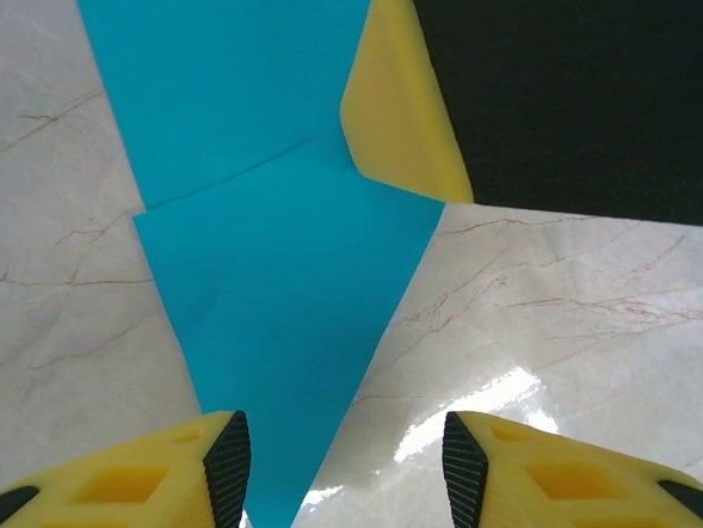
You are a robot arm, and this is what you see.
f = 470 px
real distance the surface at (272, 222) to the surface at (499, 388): 78 mm.
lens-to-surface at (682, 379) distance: 145 mm.
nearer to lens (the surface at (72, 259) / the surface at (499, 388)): The surface at (72, 259).
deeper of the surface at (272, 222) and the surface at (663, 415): The surface at (663, 415).
